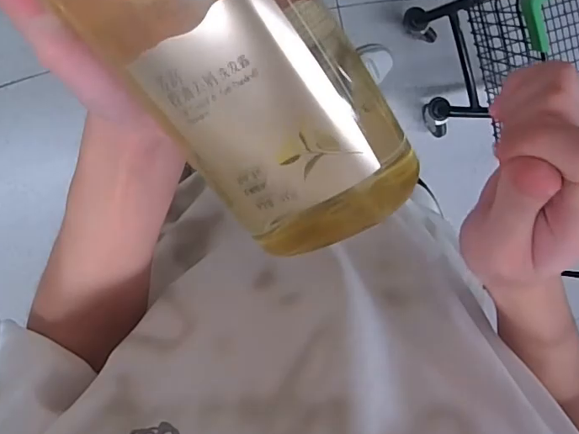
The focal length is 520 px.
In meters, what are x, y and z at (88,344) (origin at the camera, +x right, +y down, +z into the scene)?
(-0.124, 0.080, 0.298)

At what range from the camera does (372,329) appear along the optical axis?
261 millimetres

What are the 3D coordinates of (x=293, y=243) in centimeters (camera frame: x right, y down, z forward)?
(0.2, 1.1, 22.8)

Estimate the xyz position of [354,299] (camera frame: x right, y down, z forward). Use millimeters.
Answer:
(35, 43, 274)

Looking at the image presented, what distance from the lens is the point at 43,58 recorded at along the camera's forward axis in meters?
0.192

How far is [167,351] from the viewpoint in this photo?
0.269 meters

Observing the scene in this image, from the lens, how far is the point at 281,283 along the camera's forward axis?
302 mm

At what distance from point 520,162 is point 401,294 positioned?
13.8 centimetres

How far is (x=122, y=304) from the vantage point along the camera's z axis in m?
0.303

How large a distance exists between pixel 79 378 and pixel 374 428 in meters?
0.163

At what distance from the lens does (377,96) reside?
218 mm

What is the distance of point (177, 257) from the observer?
0.367 metres

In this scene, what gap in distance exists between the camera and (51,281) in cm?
28.9

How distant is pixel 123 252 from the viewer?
0.283 m
